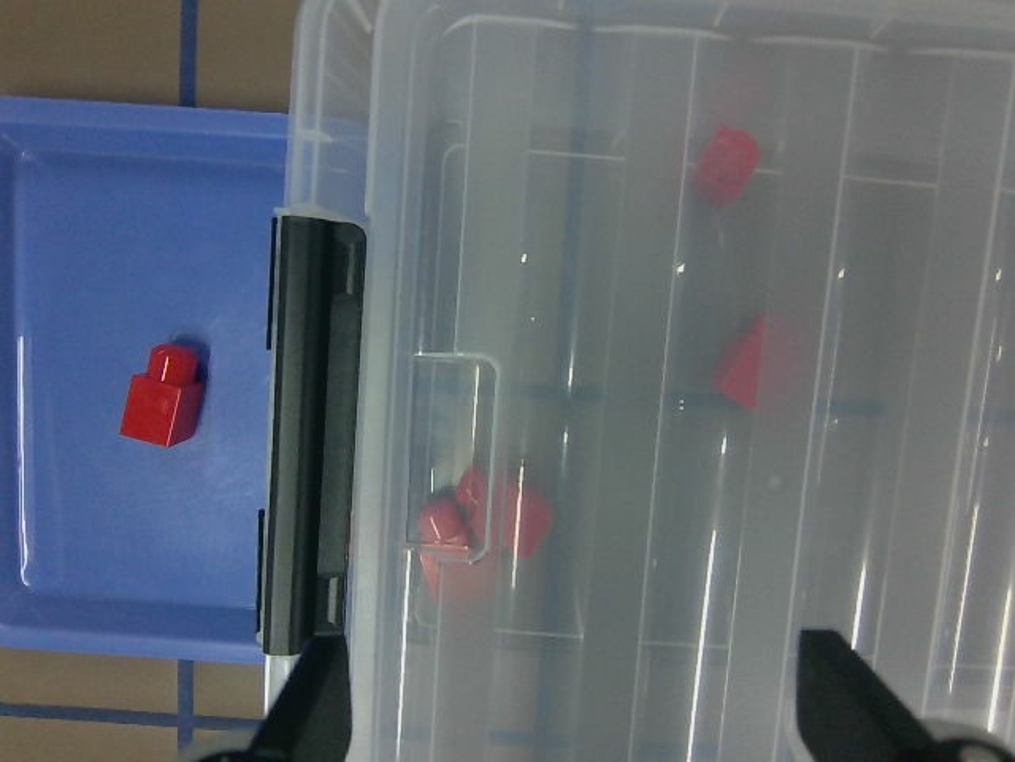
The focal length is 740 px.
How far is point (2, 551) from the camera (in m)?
0.47
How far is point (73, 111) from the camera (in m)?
0.42
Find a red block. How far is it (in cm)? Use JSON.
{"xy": [164, 397], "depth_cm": 43.6}
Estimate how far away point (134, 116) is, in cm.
42.7
